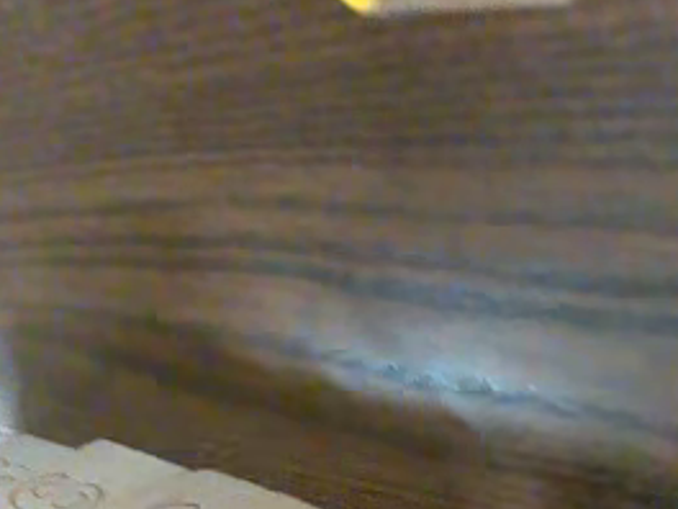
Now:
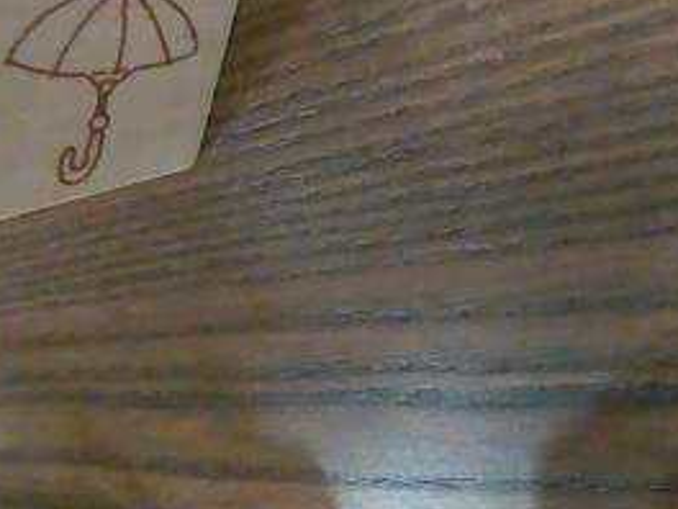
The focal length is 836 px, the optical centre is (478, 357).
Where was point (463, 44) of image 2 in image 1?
out of view
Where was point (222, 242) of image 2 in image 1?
[581, 109]
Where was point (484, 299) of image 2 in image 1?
out of view
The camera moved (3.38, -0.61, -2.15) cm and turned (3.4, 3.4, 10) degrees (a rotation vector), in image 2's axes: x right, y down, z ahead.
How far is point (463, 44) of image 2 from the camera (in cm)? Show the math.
In image 1: out of view, so can't triangulate
Depth by eye ≈ 8.2 cm
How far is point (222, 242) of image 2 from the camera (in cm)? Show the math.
In image 1: (581, 109)
Lens distortion: small
Without the rotation = (581, 109) rotated by (-3.4, -3.4, -10) degrees = (491, 153)
Disparity in x = 491 − 222 = 269 px
Pixels from centre = 491 − 478 = 13 px
Depth = (focal length × move right − pixels from centre × move ahead) / disparity = (836 × 3.38 − 13 × (-2.15)) / 269 = (2825.68 − (-27.95)) / 269 = 2853.63 / 269 = 10.6 cm
